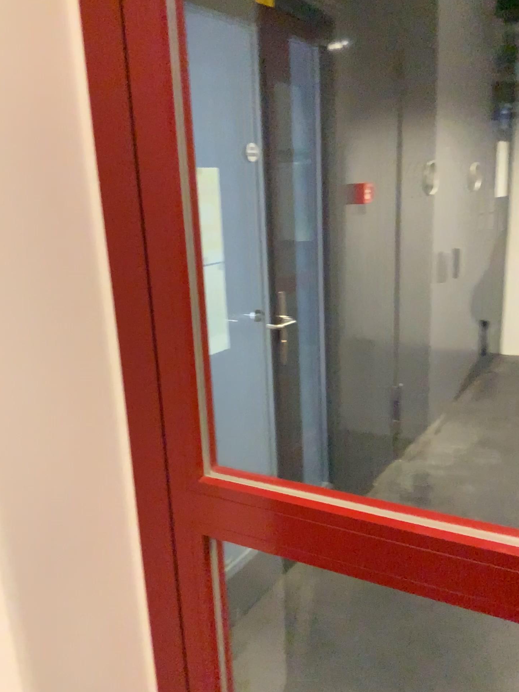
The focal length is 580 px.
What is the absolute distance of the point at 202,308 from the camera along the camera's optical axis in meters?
0.87

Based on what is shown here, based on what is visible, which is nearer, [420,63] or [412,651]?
[412,651]

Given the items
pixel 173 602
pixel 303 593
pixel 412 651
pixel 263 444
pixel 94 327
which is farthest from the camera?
pixel 412 651

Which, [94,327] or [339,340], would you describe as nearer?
[94,327]

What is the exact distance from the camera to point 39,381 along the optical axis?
0.77 m

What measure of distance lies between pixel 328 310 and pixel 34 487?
6.66 ft

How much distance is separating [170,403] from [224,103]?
830 millimetres

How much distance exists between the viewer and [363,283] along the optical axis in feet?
8.76

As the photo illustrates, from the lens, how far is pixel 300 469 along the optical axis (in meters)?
2.55

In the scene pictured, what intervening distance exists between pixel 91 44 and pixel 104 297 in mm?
344

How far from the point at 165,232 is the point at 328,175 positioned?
6.12ft

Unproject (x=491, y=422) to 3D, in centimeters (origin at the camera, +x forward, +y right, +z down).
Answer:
(376, 151, 50)

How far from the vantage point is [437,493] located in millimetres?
2918

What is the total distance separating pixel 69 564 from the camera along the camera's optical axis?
2.80 feet

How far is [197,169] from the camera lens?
1.19 m

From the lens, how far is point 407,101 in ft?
9.87

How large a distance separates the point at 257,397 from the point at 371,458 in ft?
5.01

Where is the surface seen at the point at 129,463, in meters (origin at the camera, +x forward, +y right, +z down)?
(0.93, -0.21, 0.19)

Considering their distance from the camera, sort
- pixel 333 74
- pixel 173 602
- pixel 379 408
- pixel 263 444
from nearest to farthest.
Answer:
pixel 173 602 < pixel 263 444 < pixel 333 74 < pixel 379 408

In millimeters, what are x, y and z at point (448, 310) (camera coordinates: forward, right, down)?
(3623, 1183, -220)

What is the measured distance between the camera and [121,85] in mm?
766

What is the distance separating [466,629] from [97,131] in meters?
2.01

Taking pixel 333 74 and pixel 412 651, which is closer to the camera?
pixel 412 651
